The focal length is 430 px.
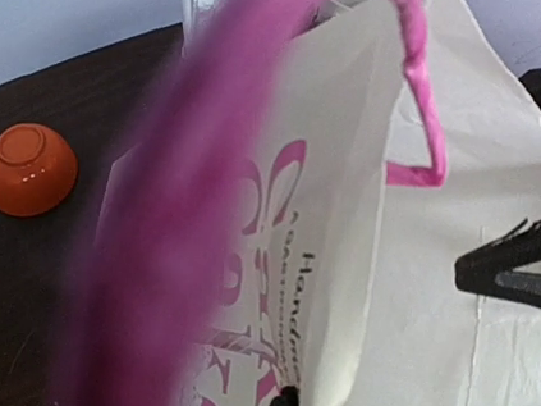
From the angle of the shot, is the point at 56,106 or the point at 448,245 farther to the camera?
the point at 56,106

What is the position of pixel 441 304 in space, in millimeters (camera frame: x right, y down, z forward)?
(74, 44, 173)

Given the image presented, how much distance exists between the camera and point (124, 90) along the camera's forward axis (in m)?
0.557

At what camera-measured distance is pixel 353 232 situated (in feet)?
0.275

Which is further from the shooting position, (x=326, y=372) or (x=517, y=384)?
(x=517, y=384)

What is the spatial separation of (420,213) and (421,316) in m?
0.045

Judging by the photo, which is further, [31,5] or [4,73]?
[4,73]

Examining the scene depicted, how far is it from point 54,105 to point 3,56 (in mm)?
109

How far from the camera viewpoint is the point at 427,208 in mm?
179

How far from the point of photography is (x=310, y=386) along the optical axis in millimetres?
77

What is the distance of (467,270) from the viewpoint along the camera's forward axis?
145 millimetres

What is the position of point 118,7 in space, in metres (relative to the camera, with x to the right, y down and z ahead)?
(-0.230, -0.289, 0.570)

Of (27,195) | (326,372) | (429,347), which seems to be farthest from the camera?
(27,195)

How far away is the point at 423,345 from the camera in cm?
17.1

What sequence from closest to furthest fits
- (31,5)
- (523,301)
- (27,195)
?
(523,301), (27,195), (31,5)

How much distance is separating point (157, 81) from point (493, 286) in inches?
21.17

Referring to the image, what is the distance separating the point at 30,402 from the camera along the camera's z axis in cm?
32.9

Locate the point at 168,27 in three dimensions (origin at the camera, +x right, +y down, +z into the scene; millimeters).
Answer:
(-171, -285, 653)

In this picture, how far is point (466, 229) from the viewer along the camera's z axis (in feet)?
0.570

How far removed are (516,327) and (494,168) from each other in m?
0.071

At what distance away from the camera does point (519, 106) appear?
0.499 ft

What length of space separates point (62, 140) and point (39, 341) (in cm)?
22.6

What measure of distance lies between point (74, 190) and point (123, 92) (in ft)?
0.548
